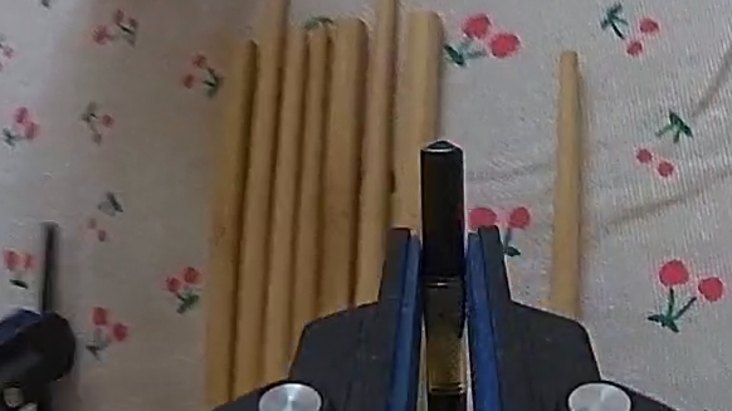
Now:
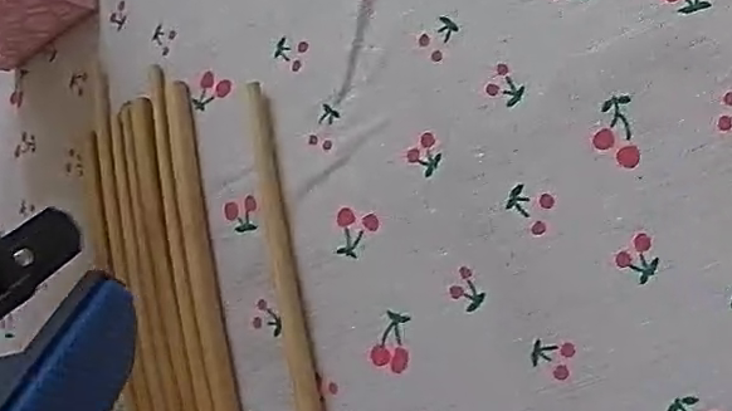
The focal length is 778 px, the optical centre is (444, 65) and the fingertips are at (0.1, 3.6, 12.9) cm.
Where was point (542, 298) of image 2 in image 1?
out of view
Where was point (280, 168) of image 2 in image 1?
[586, 180]
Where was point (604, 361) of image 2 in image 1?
out of view
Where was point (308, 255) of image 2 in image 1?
[603, 311]
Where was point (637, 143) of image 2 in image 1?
out of view
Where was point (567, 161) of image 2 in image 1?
out of view
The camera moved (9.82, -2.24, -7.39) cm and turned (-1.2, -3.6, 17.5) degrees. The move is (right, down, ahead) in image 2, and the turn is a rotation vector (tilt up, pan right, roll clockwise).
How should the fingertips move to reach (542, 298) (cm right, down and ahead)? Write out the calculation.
Same point in image 1: out of view, so can't triangulate
Depth ≈ 19.5 cm
Right of the camera ≈ 2.6 cm
Down from the camera ≈ 6.1 cm
From the fingertips = (right, down, depth) − fingertips = (2.6, 6.1, 19.5) − (0.1, 3.6, 12.9) = (2.5, 2.5, 6.6) cm
Is that point where the fingertips would close? no
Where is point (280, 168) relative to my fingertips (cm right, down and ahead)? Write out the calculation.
Same point in image 1: (586, 180)
Lens distortion: small
With the camera's turn undone = (586, 180) rotated by (1.2, 3.6, -17.5) degrees = (662, 109)
Disparity in x = 662 − 280 = 382 px
Pixels from centre = 662 − 444 = 218 px
Depth = (focal length × move right − pixels from centre × move ahead) / disparity = (778 × 9.82 − 218 × (-7.39)) / 382 = (7639.96 − (-1611.02)) / 382 = 9250.98 / 382 = 24.2 cm
Right of the camera = (x − centre x) × depth / focal length = (280 − 444) × 24.2 / 778 = -5.1 cm
Down from the camera = (y − centre y) × depth / focal length = (168 − 65) × 24.2 / 778 = 3.2 cm
From the fingertips = (right, down, depth) − fingertips = (-5.1, 3.2, 24.2) − (0.1, 3.6, 12.9) = (-5.2, -0.4, 11.3) cm
Is that point where the fingertips would close? no
